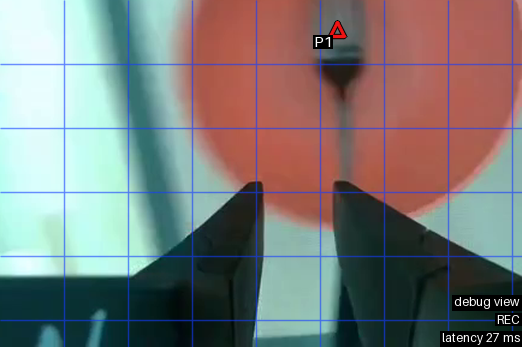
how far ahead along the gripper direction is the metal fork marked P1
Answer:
About 4.9 inches.
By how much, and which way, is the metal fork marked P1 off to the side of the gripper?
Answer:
Right 1.1 inches.
